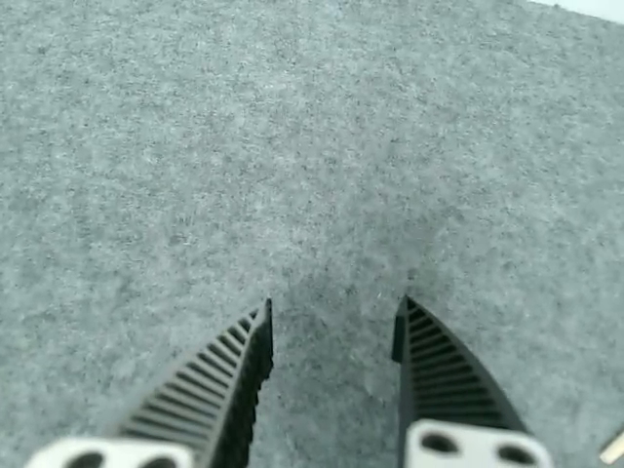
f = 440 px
camera range to the spot at 157,428:
3.2 inches
the spot at 89,200 distance from lens:
7.0 inches
the spot at 534,298 to the spot at 157,428 straight line:
6.3 inches
the spot at 534,298 range from camera:
7.3 inches
